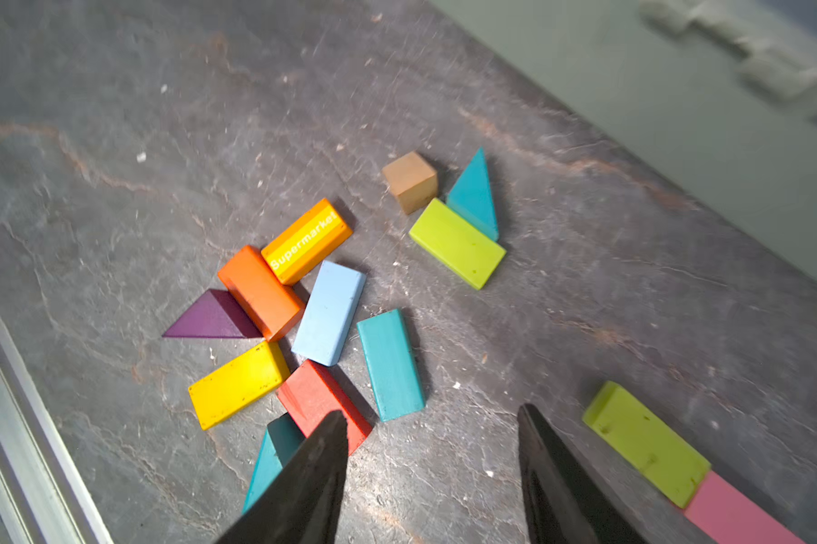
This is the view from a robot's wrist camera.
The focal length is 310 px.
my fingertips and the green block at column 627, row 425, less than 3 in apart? no
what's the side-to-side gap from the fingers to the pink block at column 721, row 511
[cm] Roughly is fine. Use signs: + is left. -16
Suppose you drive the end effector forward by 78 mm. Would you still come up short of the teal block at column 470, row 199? yes
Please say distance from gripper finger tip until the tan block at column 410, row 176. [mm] 146
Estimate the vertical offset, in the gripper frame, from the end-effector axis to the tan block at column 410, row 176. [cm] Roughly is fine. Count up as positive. 5
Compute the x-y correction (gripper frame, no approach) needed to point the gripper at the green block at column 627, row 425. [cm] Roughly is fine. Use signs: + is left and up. (-11, -7)
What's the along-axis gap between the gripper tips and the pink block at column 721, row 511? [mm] 31
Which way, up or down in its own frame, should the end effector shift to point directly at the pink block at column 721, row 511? down
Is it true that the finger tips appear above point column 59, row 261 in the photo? no
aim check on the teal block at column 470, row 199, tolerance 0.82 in no
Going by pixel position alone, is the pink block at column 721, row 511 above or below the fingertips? below
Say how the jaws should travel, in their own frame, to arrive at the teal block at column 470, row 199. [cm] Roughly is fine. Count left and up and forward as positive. (-2, 4, 13)
